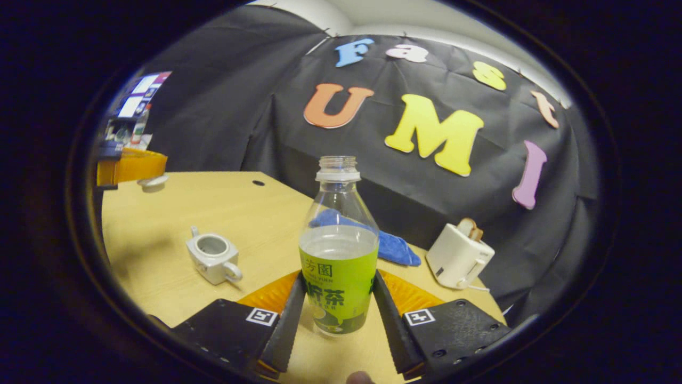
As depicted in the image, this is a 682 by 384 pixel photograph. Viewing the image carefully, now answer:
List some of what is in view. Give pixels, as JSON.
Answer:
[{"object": "water bottle", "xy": [339, 256]}, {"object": "teapot lid", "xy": [153, 182]}]

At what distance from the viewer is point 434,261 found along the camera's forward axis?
0.465 m

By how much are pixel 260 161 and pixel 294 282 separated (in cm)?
97.0

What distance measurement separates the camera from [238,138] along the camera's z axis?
2.696 ft

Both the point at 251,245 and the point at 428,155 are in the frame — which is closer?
the point at 251,245

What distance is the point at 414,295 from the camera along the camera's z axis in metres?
0.086

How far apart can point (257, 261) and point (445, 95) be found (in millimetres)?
952

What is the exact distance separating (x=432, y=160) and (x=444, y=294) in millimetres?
525

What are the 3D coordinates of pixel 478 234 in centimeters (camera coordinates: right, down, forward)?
(40.9, 13.2, 38.0)

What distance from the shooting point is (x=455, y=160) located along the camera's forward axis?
0.537 meters

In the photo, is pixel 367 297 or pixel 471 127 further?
pixel 471 127

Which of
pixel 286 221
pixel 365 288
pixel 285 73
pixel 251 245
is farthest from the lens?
pixel 285 73

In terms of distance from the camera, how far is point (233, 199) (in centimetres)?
47.8

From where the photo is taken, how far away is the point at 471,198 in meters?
0.506

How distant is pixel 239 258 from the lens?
257 mm

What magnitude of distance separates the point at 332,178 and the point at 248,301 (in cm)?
10.9

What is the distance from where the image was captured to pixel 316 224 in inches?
4.35

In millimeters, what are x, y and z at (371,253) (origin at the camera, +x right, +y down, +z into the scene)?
(19, 44, 109)
